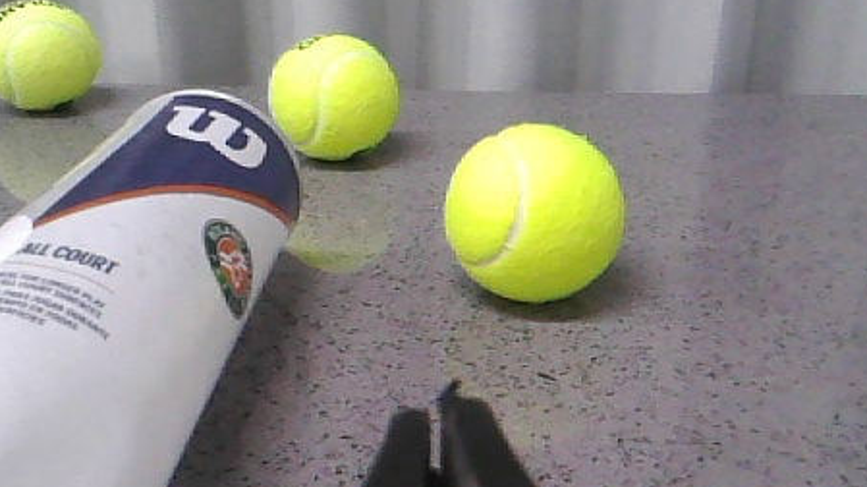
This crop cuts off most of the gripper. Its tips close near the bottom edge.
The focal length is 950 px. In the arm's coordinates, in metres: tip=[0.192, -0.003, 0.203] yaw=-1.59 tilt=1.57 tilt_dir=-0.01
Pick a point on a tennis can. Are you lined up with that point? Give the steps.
Tennis can: pixel (85, 356)
Where the gripper would land if lowered straight down: below the image
Error right in the image ≈ -0.076 m
Error up in the image ≈ 0.081 m
Image right, in the arm's axes = (cos(yaw), sin(yaw)) = (cos(-1.59), sin(-1.59)) = (-0.019, -1.000)
Image up, in the arm's axes = (-sin(yaw), cos(yaw)) = (1.000, -0.019)
Move = error right × image right + error up × image up = -0.076 × (-0.019, -1.000) + 0.081 × (1.000, -0.019) = (0.082, 0.074) m
New position = tip + move = (0.192, -0.003) + (0.082, 0.074) = (0.274, 0.071) m
Length of the move = √(0.082² + 0.074²) = 0.110 m
Lined up (within 0.02 m)? 0.110 ≥ 0.02, so no
